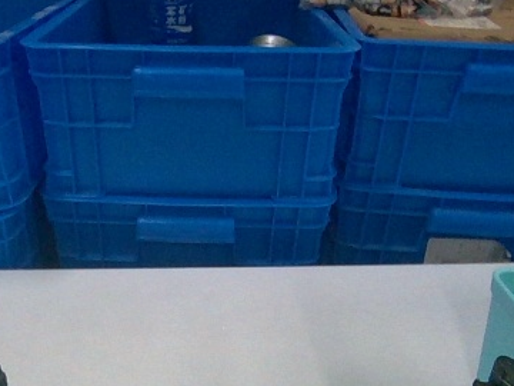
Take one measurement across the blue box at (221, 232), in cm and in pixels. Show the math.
True size ~ 29.1 cm
Edge pixels: (53, 226), (320, 237)
Size in pixels = sqrt((320 - 53)**2 + (237 - 226)**2) = 267 px
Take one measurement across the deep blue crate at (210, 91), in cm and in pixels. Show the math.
True size ~ 29.0 cm
Edge pixels: (38, 90), (341, 93)
Size in pixels = sqrt((341 - 38)**2 + (93 - 90)**2) = 303 px
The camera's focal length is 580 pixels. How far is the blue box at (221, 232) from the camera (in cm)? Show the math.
Depth = focal length * true size / size in pixels = 580 * 29.1 / 267 = 63.2 cm
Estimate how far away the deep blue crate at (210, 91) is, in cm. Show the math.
Depth = focal length * true size / size in pixels = 580 * 29.0 / 303 = 55.5 cm
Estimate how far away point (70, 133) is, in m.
0.577
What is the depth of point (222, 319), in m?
0.522
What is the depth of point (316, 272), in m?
0.585
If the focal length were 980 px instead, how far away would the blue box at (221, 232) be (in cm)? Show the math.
Depth = focal length * true size / size in pixels = 980 * 29.1 / 267 = 106.8 cm
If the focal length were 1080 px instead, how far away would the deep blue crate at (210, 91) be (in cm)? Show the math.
Depth = focal length * true size / size in pixels = 1080 * 29.0 / 303 = 103.4 cm
